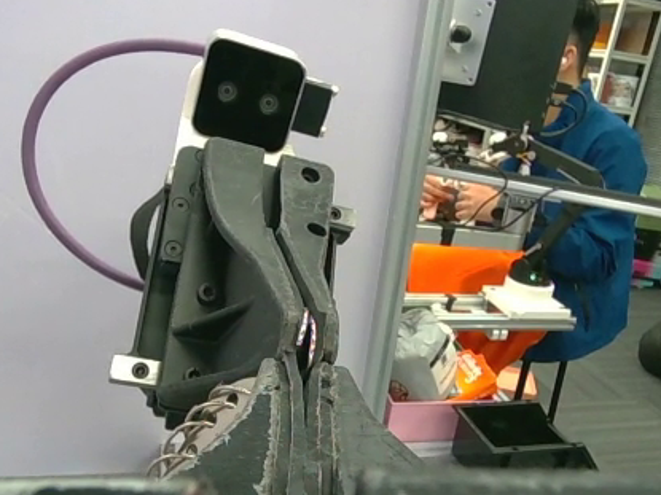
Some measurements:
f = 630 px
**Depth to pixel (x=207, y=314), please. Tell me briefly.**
Pixel (x=207, y=314) sits 21.4 centimeters from the camera.

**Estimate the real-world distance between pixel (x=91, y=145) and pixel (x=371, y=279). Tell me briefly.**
The 3D distance between pixel (x=91, y=145) and pixel (x=371, y=279) comes to 37.8 centimeters.

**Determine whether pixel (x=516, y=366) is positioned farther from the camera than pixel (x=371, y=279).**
yes

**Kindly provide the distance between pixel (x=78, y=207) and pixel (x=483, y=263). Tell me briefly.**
Going straight from pixel (x=78, y=207) to pixel (x=483, y=263) covers 108.9 centimeters.

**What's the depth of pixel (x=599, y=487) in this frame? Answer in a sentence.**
In this image, the depth of pixel (x=599, y=487) is roughly 3.3 centimeters.

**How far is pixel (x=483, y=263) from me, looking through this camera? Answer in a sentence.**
Seen from the camera, pixel (x=483, y=263) lies at a depth of 156.8 centimeters.

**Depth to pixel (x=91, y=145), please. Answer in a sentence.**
Relative to the camera, pixel (x=91, y=145) sits at a depth of 69.5 centimeters.

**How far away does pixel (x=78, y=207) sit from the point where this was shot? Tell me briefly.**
The camera depth at pixel (x=78, y=207) is 71.2 centimeters.

